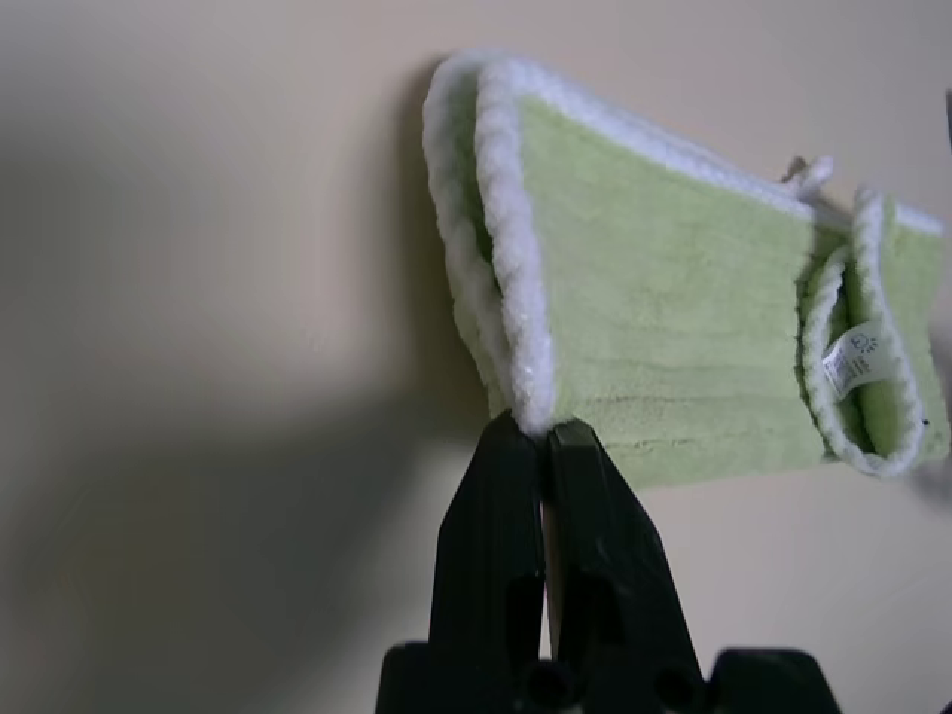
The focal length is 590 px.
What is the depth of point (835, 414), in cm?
20.0
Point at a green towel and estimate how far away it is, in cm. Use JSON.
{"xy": [652, 293], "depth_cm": 15.8}
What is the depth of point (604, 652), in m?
0.06
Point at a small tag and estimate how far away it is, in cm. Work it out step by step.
Location: (854, 363)
Edges: (825, 373), (881, 348)
Span in the image = √((881 − 825)² + (373 − 348)²) = 61 px
Physical span ≈ 2.0 cm
Depth = focal length × physical span / span in the image = 590 × 2.0 / 61 = 19.3 cm
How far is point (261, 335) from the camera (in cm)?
12.8
